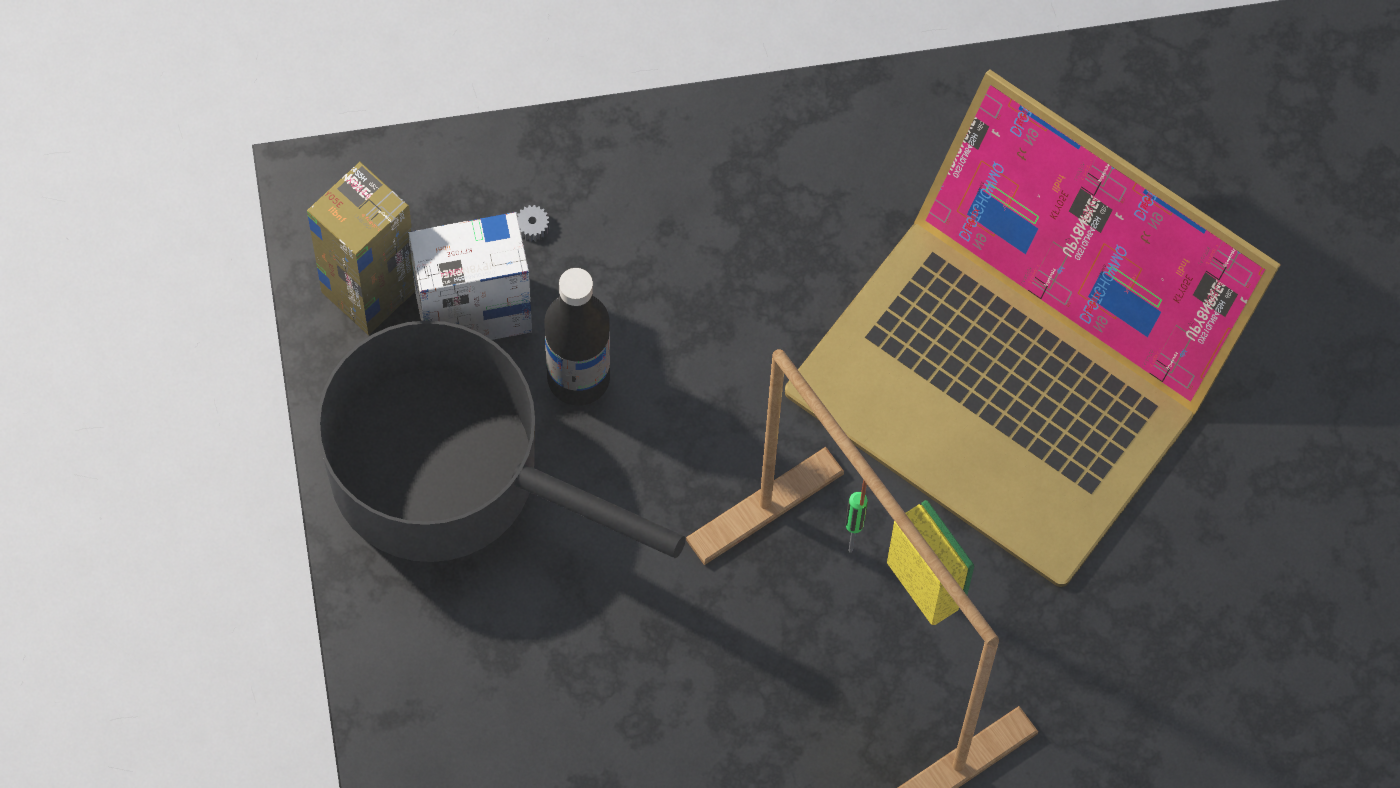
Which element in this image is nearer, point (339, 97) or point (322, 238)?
point (322, 238)

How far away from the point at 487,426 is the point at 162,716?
3.216 ft

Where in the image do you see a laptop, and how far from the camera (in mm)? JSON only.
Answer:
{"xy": [1037, 333], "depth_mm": 3998}

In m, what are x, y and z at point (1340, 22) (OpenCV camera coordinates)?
(0.631, -0.366, 4.135)

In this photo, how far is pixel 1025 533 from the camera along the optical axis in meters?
3.93

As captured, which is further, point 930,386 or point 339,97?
point 339,97

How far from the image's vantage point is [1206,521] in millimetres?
3947

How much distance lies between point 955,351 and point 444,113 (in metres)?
1.24

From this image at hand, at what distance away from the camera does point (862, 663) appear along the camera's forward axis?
12.767ft

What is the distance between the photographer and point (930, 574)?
3.54 meters

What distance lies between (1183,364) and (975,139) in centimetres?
28.8

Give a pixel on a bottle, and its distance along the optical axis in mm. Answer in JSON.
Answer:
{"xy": [577, 341], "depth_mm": 3838}

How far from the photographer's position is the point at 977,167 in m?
3.96

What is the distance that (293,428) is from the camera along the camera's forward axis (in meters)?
3.96

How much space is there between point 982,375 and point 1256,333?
0.884 ft

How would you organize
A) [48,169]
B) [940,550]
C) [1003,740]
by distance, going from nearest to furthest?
[940,550] < [1003,740] < [48,169]

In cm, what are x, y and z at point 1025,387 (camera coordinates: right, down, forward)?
(30.9, -0.6, 397.9)

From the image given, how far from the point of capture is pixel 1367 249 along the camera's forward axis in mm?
4049

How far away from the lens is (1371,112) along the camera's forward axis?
410.1 centimetres
